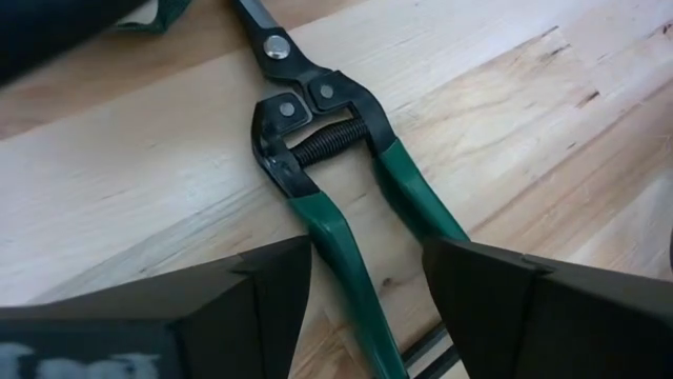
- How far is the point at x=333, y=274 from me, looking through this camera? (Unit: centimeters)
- 11.4 cm.
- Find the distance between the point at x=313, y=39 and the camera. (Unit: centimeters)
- 12.7 cm.
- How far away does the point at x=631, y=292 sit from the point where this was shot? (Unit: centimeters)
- 5.1 cm.
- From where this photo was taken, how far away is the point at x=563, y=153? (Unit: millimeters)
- 149 mm.
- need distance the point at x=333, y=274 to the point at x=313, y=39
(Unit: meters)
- 0.086 m.
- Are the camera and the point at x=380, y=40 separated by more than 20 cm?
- Nope.
